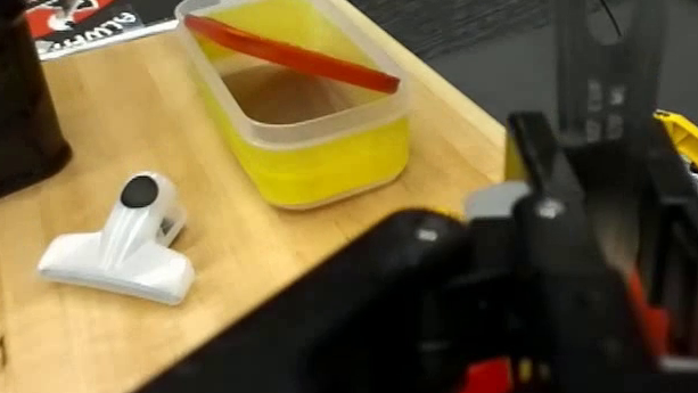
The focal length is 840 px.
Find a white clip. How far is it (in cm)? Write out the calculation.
Pixel: (120, 260)
Endpoints: (112, 290), (135, 175)
Size in pixels = sqrt((135 - 112)^2 + (290 - 175)^2) = 117 px
Real size ≈ 6.6 cm
Depth = focal length * real size / size in pixels = 840 * 6.6 / 117 = 47.4 cm
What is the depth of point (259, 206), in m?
0.535
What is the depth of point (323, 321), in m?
0.099
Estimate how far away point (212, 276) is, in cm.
48.1
